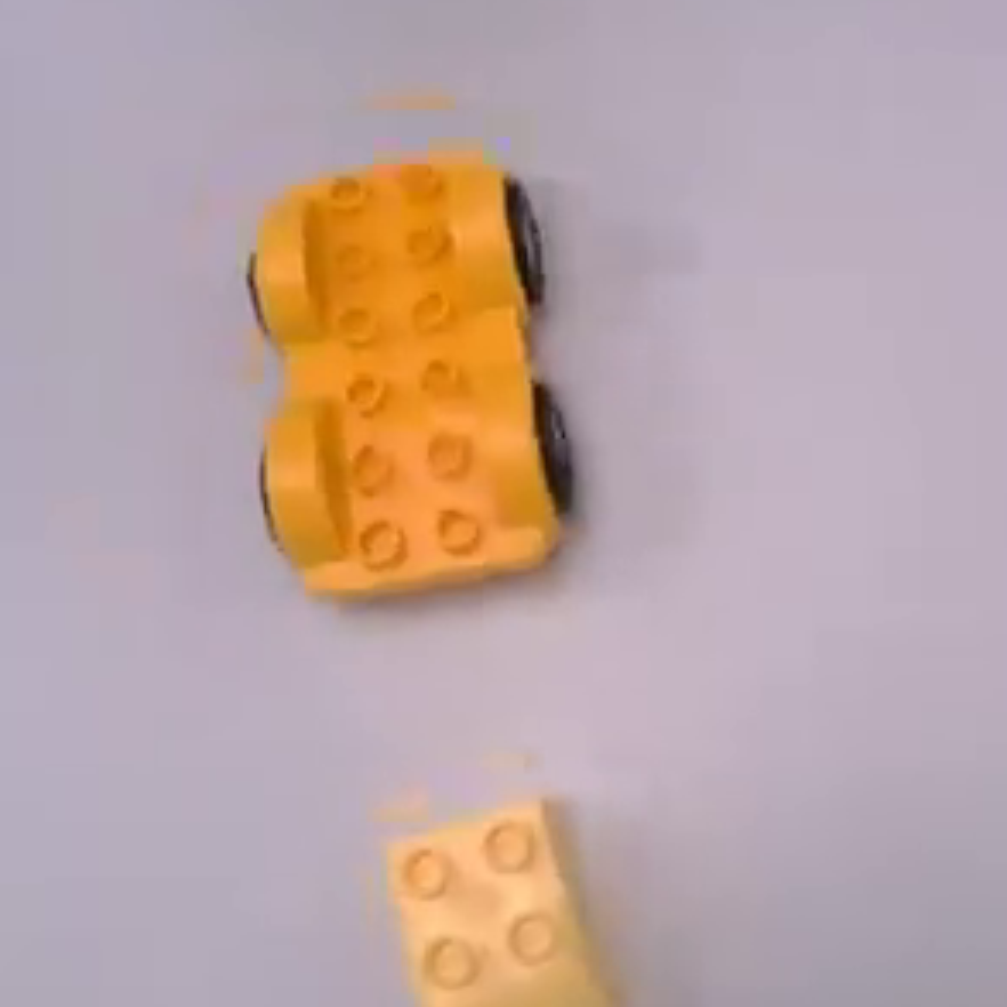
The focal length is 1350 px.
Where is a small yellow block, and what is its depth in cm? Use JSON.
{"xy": [505, 967], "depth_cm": 23.8}
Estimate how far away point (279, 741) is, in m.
0.280
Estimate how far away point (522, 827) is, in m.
0.245
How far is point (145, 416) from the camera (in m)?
0.310
